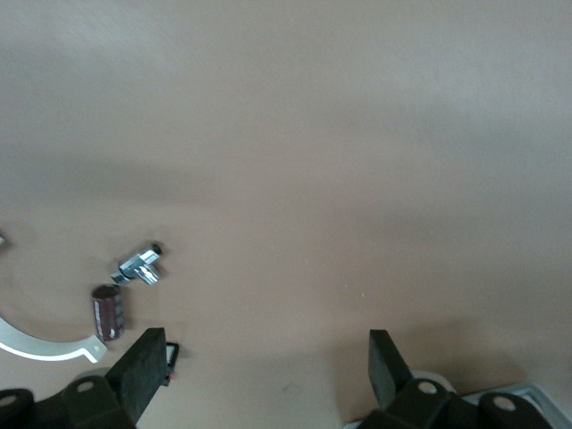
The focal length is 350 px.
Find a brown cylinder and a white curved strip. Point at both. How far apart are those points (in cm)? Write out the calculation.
Brown cylinder: at (108, 311), depth ≈ 39.0 cm
White curved strip: at (36, 343), depth ≈ 42.7 cm
Offset across the image ≈ 12.1 cm
Depth offset = 42.7 - 39.0 = 3.7 cm
Total distance = √(offset across the image² + depth offset²) = √(12.1² + 3.7²) = 12.7 cm
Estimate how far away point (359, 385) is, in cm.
48.3
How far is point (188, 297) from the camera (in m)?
0.416
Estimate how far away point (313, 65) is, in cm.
32.4
